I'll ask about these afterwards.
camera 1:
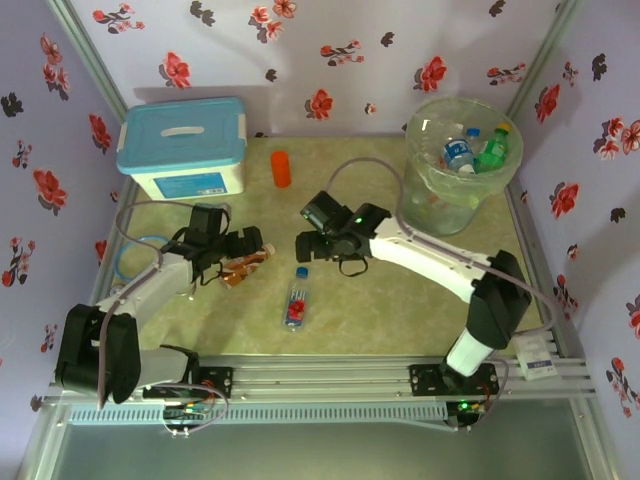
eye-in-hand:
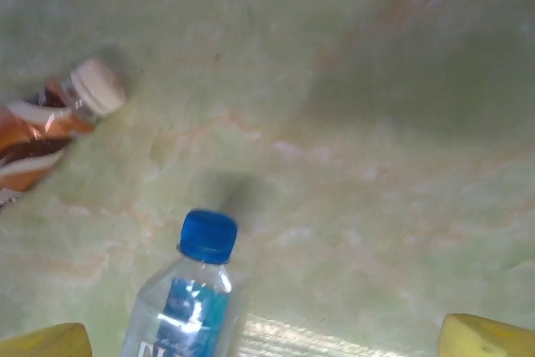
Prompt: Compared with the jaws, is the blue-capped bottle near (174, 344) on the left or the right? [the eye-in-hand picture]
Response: left

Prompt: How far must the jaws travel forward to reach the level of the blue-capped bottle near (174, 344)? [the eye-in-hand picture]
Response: 0.073 meters

